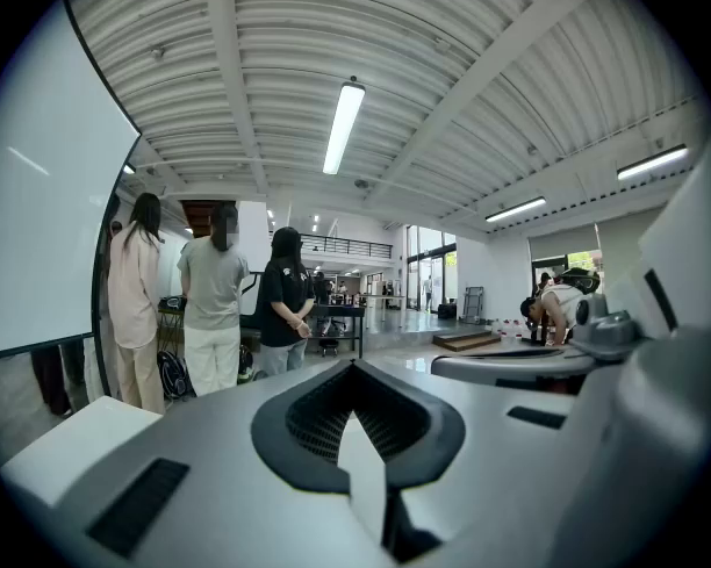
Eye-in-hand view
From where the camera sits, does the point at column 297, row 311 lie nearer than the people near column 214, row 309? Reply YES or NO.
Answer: NO
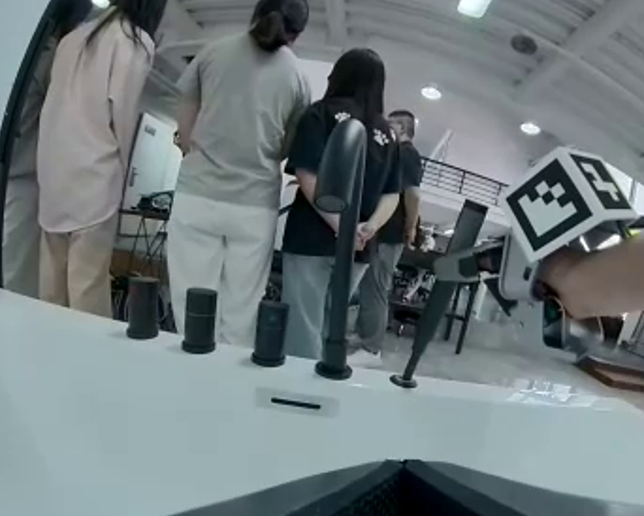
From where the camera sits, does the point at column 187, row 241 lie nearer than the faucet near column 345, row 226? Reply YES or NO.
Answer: NO
